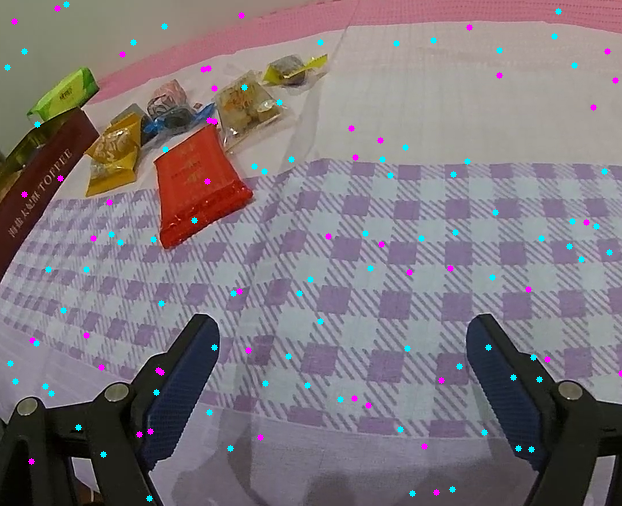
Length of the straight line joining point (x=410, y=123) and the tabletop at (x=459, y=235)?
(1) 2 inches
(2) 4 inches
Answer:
2
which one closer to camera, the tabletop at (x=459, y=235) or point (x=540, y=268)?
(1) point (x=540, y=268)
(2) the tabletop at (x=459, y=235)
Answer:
1
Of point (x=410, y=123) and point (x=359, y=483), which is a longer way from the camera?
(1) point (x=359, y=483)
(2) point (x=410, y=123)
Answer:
2
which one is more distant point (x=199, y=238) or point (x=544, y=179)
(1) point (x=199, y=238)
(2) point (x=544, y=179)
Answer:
1
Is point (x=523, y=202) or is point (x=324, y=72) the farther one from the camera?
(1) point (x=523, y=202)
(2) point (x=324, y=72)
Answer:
2
